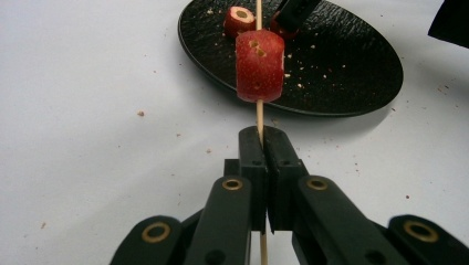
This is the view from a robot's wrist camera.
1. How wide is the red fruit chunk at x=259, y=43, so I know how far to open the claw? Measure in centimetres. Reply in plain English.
The true width of the red fruit chunk at x=259, y=43 is 1.8cm.
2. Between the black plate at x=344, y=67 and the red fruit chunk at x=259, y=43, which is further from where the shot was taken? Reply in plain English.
In terms of distance to the camera, between the red fruit chunk at x=259, y=43 and the black plate at x=344, y=67 the larger belongs to the black plate.
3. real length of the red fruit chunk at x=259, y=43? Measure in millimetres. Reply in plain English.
At full length, the red fruit chunk at x=259, y=43 measures close to 27mm.
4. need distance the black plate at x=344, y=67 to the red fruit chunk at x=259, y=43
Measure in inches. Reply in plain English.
In the real scene, the black plate at x=344, y=67 and the red fruit chunk at x=259, y=43 are separated by 6.4in, point to point.
